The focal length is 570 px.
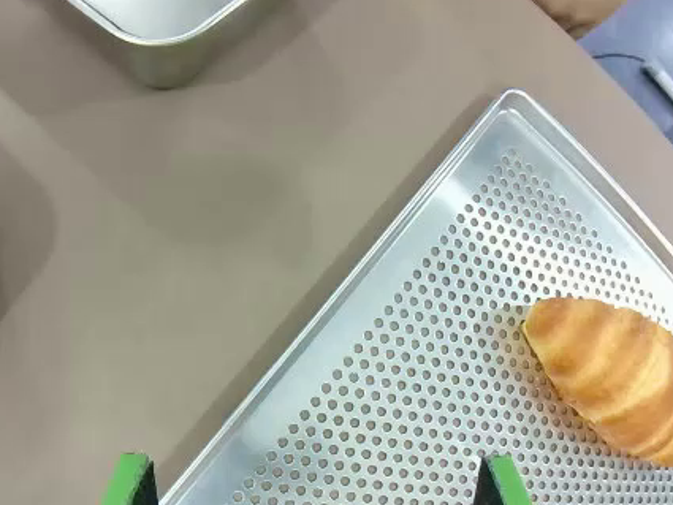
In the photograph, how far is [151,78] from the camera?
26.1 centimetres

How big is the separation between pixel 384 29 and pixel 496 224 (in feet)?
0.42

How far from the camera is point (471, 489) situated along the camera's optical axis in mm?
268

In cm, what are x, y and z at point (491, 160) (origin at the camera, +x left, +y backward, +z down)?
(-8.6, -30.9, -5.1)

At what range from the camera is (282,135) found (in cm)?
28.6

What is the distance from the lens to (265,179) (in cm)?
27.9

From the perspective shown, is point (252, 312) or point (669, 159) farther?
point (669, 159)

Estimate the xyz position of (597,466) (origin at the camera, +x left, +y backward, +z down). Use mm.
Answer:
(-149, -286, 119)

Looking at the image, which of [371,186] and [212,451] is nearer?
[212,451]

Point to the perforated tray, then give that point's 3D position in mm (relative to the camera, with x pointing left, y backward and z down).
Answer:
(450, 356), at (-57, -280, 52)

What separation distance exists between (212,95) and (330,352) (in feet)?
0.46

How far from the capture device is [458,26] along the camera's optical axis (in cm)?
32.6

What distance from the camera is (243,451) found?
0.25 metres

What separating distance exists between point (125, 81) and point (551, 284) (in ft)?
0.82

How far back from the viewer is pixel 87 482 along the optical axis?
0.757 ft

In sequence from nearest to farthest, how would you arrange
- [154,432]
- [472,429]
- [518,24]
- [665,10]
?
[154,432], [472,429], [518,24], [665,10]

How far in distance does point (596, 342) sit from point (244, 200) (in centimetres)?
18.5

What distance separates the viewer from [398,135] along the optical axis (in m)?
0.30
